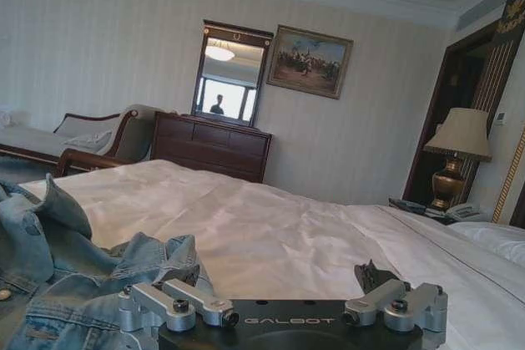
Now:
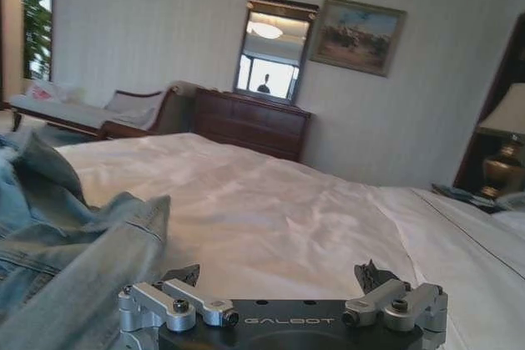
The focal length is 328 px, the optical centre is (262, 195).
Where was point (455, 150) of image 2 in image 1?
[403, 166]
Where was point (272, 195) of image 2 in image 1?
[261, 221]
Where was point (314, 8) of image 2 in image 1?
[269, 35]
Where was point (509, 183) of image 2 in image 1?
[454, 195]
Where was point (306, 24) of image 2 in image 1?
[262, 50]
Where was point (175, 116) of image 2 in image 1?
[133, 140]
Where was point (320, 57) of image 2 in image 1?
[276, 80]
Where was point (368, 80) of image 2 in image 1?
[322, 103]
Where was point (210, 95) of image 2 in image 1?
[170, 118]
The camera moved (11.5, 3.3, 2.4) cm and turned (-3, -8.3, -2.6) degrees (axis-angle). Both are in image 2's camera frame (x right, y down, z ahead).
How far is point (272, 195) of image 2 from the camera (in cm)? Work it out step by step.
Match in image 1: (261, 221)
Lens distortion: small
Without the rotation = (261, 221) rotated by (3, 8.3, 2.6) degrees = (308, 205)
Disparity in x = 308 - 272 = 36 px
Pixels from centre = 308 - 262 = 46 px
Depth = (focal length * move right - pixels from centre * move ahead) / disparity = (328 * 11.5 - 46 * 2.4) / 36 = (3772 - 110.4) / 36 = 3661.6 / 36 = 101.7 cm
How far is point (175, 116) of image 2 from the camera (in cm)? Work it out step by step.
Match in image 1: (133, 140)
Lens distortion: small
Without the rotation = (133, 140) rotated by (3, 8.3, 2.6) degrees = (187, 120)
Disparity in x = 187 - 175 = 12 px
Pixels from centre = 187 - 262 = -75 px
Depth = (focal length * move right - pixels from centre * move ahead) / disparity = (328 * 11.5 - (-75) * 2.4) / 12 = (3772 - (-180)) / 12 = 3952 / 12 = 329.3 cm
